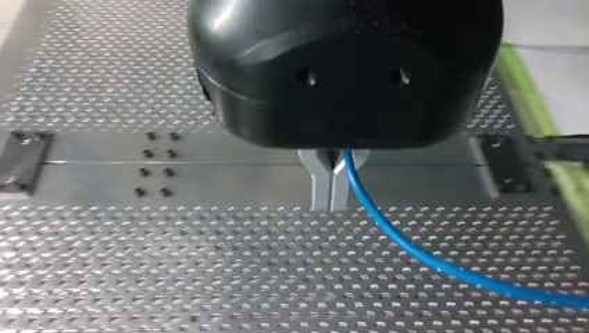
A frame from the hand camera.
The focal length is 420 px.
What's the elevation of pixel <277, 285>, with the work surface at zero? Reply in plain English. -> It's 0.0 in up.
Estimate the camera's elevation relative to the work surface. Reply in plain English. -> The camera is at 17.3 in.
